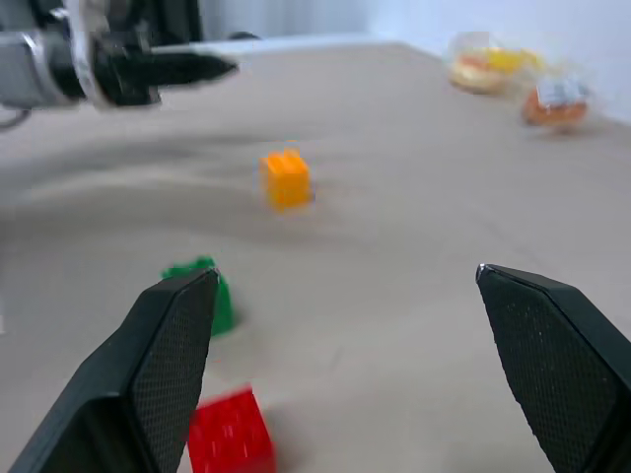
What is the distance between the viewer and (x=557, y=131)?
0.49 metres

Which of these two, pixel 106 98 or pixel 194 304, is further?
pixel 106 98

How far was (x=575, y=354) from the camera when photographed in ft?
0.21

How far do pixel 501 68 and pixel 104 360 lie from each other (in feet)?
2.33

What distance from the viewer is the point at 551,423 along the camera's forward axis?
0.07 meters

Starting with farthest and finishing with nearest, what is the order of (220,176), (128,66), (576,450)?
(220,176), (128,66), (576,450)

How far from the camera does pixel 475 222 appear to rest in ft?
1.08

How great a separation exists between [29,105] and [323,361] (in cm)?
32.6

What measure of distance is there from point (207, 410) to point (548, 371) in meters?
0.13

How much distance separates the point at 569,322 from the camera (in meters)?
0.07

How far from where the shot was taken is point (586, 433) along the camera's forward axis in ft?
0.21

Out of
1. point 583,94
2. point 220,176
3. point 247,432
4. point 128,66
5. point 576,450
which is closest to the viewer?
point 576,450

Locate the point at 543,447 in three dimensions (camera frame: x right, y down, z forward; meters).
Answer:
(0.044, 0.040, 0.074)

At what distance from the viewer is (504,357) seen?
8.9cm

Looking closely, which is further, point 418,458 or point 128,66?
point 128,66

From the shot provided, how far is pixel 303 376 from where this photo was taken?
0.21 meters

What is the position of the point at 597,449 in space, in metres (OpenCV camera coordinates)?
(0.045, 0.034, 0.061)

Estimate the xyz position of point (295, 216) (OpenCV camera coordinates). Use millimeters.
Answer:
(-14, -16, 329)

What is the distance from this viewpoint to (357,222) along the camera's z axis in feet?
1.07

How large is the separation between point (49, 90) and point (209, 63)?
13.7cm

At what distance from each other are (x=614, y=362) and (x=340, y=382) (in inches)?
6.34

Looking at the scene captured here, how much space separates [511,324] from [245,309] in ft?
0.60

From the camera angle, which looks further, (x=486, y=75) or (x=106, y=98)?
(x=486, y=75)
